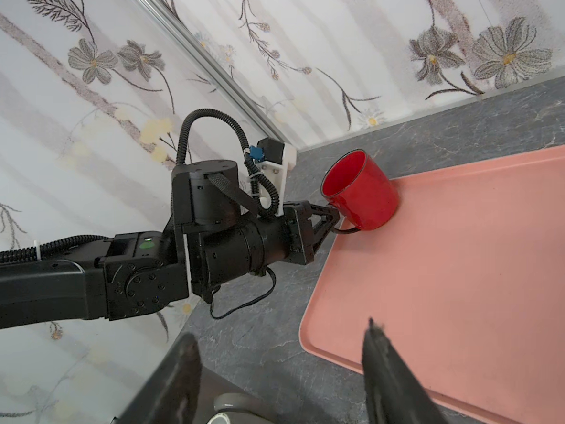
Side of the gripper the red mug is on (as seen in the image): right
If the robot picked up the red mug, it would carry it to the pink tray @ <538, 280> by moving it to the right in the frame.
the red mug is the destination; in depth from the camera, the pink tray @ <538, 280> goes farther
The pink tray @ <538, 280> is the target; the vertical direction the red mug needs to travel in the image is down.
